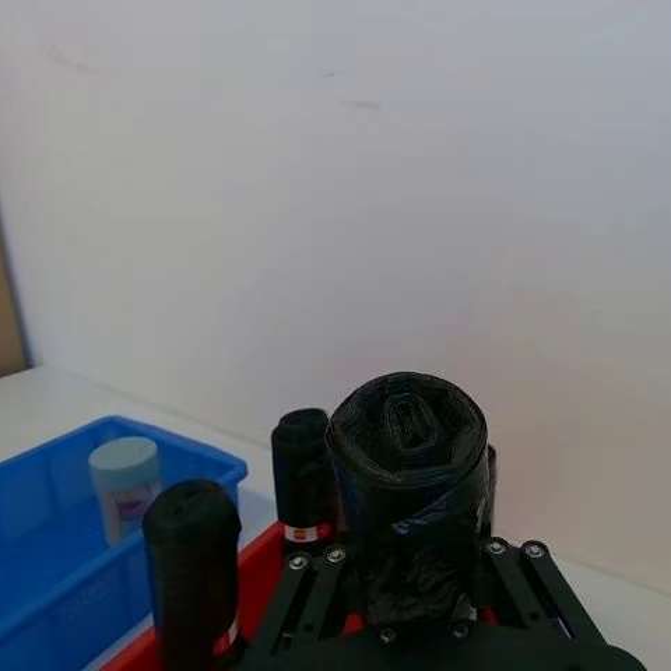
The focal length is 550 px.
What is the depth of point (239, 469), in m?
0.438
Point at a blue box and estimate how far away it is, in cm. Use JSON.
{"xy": [45, 594], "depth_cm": 31.6}
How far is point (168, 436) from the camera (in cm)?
48.6
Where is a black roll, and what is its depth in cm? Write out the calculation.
Position in the image: (408, 436)
Edges: (343, 513), (488, 480)
Size in the image = √((488 − 343)² + (513 − 480)²) = 149 px
Physical size ≈ 3.6 cm
Distance from the camera = focal length × physical size ÷ size in the image = 550 × 3.6 ÷ 149 = 13.3 cm
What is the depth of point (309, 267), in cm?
50.1
